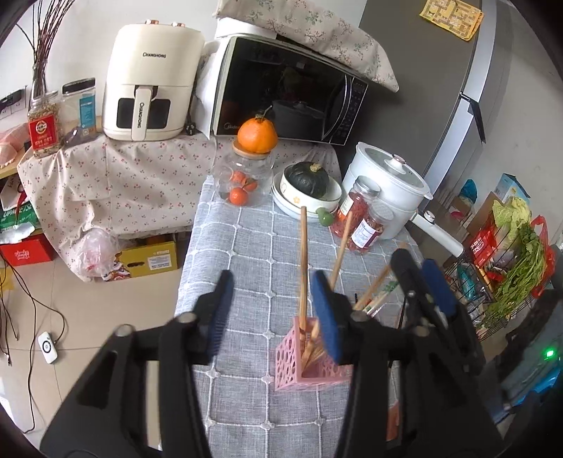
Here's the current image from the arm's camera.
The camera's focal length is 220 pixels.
[request] Does dragging the white electric pot at pixel (403, 188) rightward take it away from the middle of the image?
[reply] yes
[request] To set a cup down right next to the white electric pot at pixel (403, 188), which side of the image should it go on, left or right?
[reply] right
